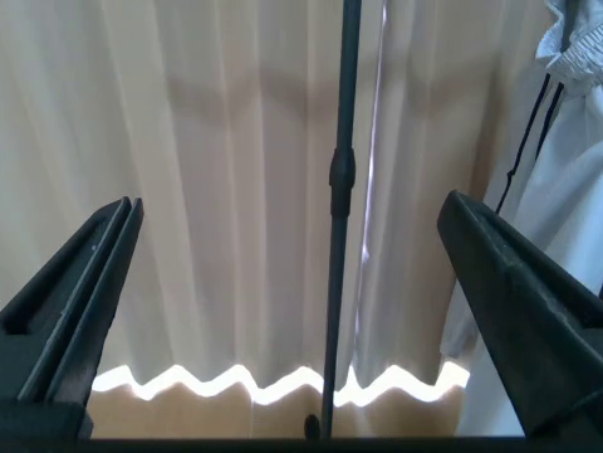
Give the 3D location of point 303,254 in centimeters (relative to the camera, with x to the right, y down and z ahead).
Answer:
(0.1, 6.5, 95.1)

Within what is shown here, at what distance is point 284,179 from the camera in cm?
84.8

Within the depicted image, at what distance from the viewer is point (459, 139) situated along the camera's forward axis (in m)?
0.821

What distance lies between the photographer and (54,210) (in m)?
0.848

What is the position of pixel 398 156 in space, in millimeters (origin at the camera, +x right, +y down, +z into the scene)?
(187, -137, 825)

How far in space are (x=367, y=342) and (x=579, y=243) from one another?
697 millimetres

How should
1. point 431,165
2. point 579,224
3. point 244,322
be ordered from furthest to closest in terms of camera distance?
point 244,322 > point 431,165 > point 579,224

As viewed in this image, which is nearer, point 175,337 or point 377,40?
point 377,40

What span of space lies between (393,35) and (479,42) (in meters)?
0.145

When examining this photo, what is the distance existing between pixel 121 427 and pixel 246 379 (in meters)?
0.364

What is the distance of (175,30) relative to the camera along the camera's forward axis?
0.679m

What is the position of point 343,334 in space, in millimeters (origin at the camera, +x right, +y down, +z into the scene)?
(106, 281, 1088)

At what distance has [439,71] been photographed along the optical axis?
2.448 feet

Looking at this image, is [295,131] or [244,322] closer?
[295,131]

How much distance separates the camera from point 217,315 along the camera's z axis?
104.3cm

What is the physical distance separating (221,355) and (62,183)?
617mm

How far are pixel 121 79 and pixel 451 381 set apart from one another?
1.138 meters

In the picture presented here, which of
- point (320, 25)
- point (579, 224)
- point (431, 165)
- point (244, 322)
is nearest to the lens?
point (579, 224)

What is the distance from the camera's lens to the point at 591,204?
44.6cm

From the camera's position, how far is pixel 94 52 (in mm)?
685

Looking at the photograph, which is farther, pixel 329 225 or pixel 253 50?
pixel 329 225

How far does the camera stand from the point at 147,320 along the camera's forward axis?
3.417 feet
